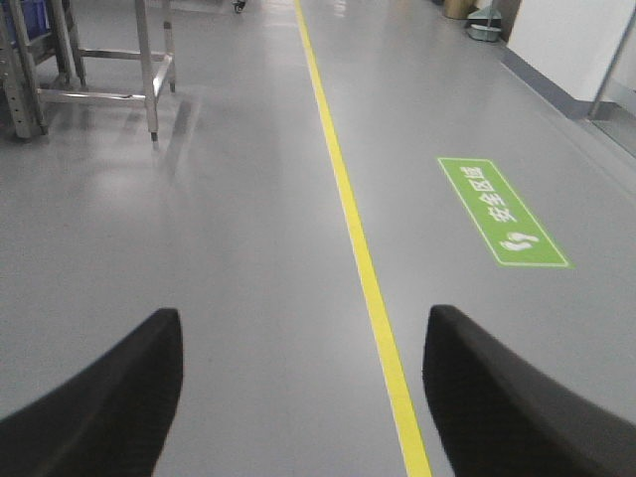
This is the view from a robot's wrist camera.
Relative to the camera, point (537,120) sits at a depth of 2.85 metres.
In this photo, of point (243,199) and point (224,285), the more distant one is point (243,199).
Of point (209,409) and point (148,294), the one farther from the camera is point (148,294).
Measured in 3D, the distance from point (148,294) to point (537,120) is 2.40 metres.
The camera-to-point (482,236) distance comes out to 1.86 metres.
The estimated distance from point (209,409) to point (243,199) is 0.90 metres.
